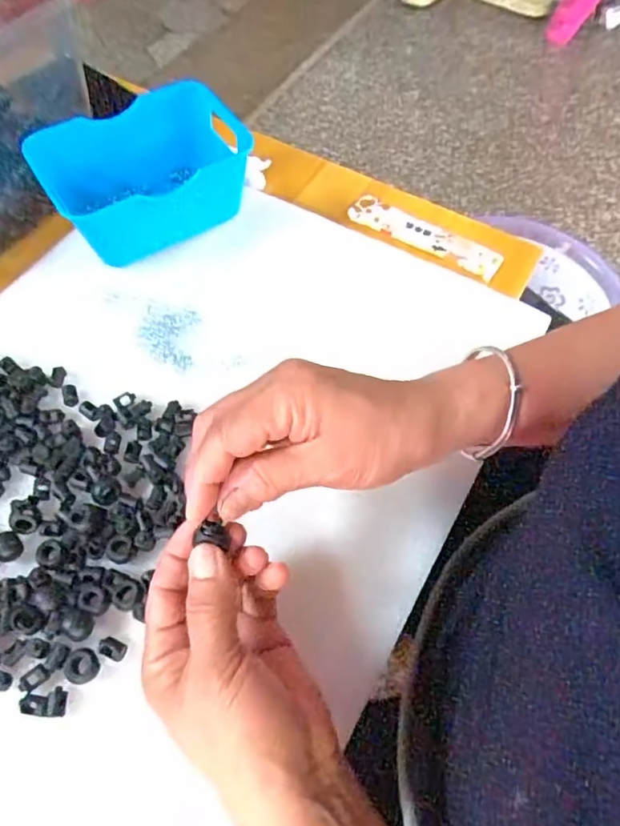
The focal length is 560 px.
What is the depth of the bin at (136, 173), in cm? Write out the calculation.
Opposite edges: (57, 211), (247, 128)
Physical size ≈ 16.2 cm
Size in the image = √((247 - 57)² + (211 - 128)²) = 207 px
Depth = focal length · physical size / size in the image = 560 · 16.2 / 207 = 43.8 cm
